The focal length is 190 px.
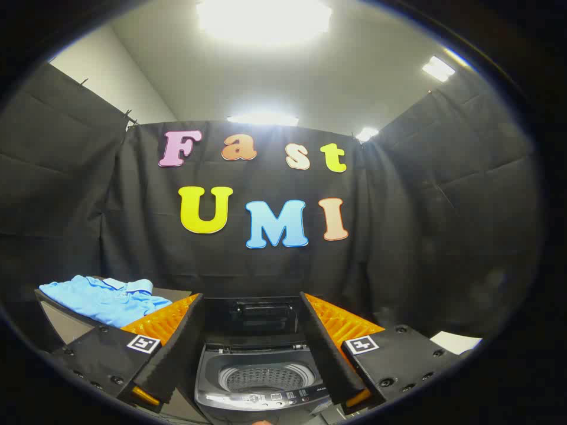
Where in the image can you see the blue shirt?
(107, 298)

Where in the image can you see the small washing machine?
(261, 384)

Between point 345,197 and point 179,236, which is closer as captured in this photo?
point 179,236

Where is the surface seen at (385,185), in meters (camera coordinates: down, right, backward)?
(-0.202, 0.665, -1.122)

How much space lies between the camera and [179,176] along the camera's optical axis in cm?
103.7

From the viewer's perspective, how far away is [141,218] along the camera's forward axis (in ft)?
2.84

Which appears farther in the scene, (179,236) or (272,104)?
(272,104)

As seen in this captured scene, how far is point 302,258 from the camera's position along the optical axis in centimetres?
104.5

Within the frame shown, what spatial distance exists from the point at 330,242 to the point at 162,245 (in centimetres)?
95.2

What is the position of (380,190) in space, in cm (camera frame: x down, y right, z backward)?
(-16.6, 63.9, -115.7)

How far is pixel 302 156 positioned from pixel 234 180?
493mm

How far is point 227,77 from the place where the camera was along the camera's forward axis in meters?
1.83

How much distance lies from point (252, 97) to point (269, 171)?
2026 millimetres

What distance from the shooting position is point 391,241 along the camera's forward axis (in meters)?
0.99

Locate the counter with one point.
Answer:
(62, 324)

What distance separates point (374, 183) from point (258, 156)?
804mm

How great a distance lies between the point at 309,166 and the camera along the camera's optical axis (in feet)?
4.08

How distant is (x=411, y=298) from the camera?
2.529 ft

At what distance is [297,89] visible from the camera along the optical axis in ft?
7.00
